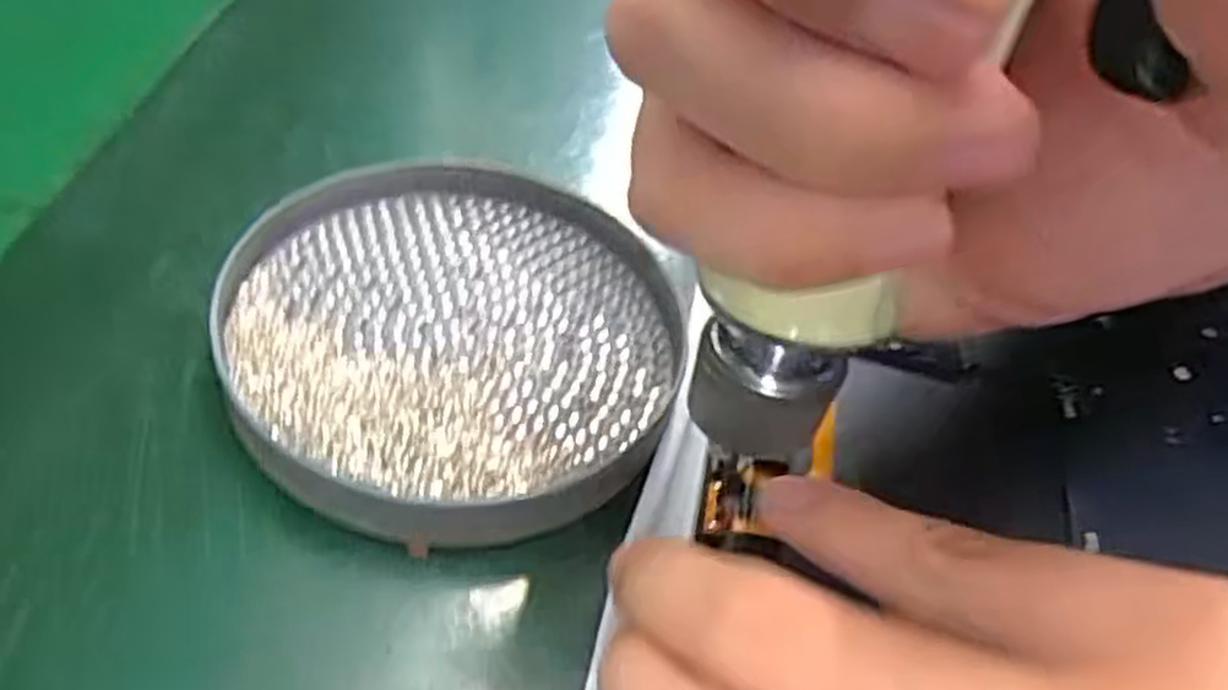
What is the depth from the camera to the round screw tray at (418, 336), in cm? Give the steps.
Edge pixels: (210, 357), (685, 357)
Physical size across the view ≈ 12.0 cm
Size in the image = 685 − 210 = 475 px
Focal length ≈ 930 px
Distance from the camera = focal length × physical size / size in the image = 930 × 12.0 / 475 = 23.5 cm
